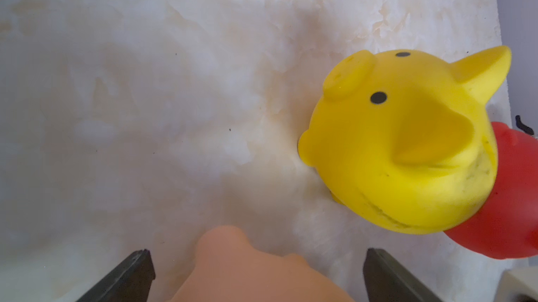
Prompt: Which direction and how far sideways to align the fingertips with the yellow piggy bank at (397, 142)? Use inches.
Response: That's 2.7 in to the right.

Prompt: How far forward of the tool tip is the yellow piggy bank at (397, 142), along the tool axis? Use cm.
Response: The yellow piggy bank at (397, 142) is 3.7 cm ahead.

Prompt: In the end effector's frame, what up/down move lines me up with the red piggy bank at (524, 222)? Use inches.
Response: The gripper's vertical error to the red piggy bank at (524, 222), expressed in its own frame, is 2.3 in down.

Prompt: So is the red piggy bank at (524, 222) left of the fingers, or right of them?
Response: For the red piggy bank at (524, 222), it's right.

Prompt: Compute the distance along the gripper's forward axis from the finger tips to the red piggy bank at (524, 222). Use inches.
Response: The red piggy bank at (524, 222) is 3.0 in ahead.

